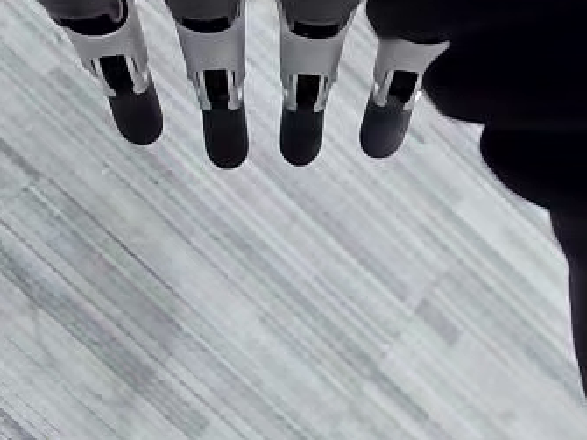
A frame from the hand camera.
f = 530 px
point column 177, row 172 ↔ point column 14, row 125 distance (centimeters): 18.1
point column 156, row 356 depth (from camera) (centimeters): 57.5
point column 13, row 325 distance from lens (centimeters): 55.6
